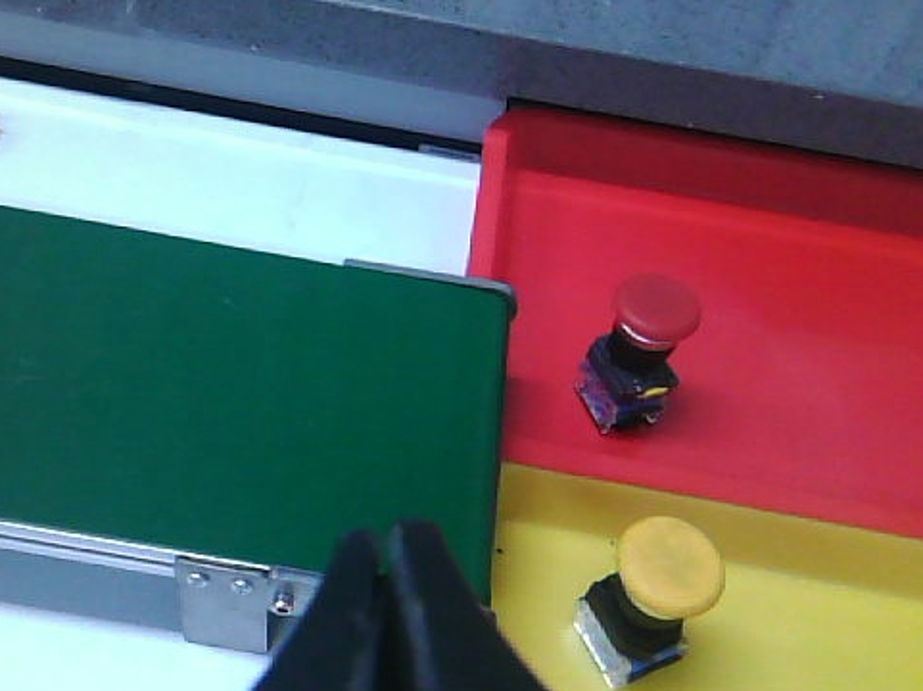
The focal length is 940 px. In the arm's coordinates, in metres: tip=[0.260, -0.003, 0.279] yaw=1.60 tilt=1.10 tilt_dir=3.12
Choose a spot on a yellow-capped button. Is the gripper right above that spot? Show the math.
Yellow-capped button: at (657, 601)
Where the gripper would land: below the image
Offset right in the image ≈ 0.107 m
Offset up in the image ≈ 0.101 m
Image right, in the arm's axes = (cos(yaw), sin(yaw)) = (cos(1.60), sin(1.60)) = (-0.029, 1.000)
Image up, in the arm's axes = (-sin(yaw), cos(yaw)) = (-1.000, -0.029)
Move = offset right · image right + offset up · image up = 0.107 · (-0.029, 1.000) + 0.101 · (-1.000, -0.029) = (-0.104, 0.104) m
Target = tip + move = (0.260, -0.003) + (-0.104, 0.104) = (0.156, 0.101) m
Length of the move = √((-0.104)² + 0.104²) = 0.147 m
Lined up (within 0.02 m)? 0.147 ≥ 0.02, so no
